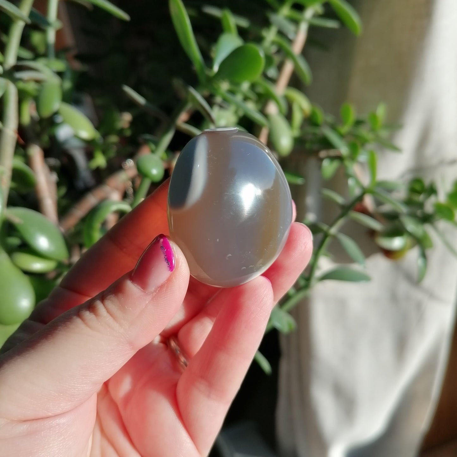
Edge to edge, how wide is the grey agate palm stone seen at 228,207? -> 1.4 in
